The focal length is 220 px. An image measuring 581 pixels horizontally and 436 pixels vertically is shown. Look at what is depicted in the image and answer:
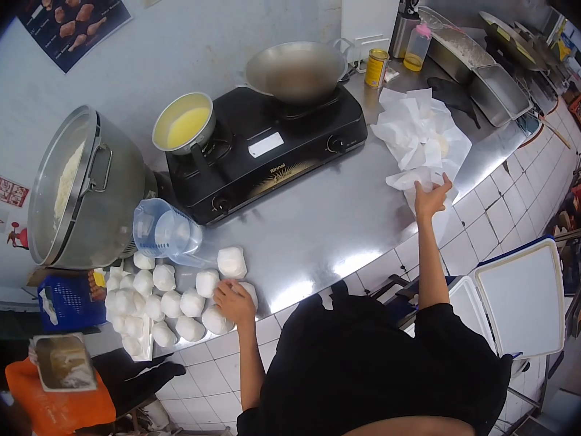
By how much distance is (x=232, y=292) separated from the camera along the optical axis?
20.71 inches

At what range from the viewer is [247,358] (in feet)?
1.34

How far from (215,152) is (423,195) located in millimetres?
563

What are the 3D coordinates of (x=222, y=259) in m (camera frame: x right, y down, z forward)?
(-0.179, 0.109, 0.560)

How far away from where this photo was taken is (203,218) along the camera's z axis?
1.964 feet

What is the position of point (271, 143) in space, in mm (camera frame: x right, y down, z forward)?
(-50, -193, 555)

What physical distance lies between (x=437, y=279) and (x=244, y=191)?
0.50m

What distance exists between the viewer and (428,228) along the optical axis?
1.402 ft

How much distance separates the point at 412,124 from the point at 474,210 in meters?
1.22

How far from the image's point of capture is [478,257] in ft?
3.73

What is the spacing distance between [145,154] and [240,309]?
30.51 inches

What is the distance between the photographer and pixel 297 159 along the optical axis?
568 millimetres

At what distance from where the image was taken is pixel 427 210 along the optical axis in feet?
1.46

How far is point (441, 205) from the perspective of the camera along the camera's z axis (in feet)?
1.51

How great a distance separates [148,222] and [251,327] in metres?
0.45

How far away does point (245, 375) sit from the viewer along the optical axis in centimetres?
38.9

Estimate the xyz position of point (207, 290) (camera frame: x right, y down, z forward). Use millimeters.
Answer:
(-221, 195, 547)

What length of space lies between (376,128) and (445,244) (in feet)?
3.73
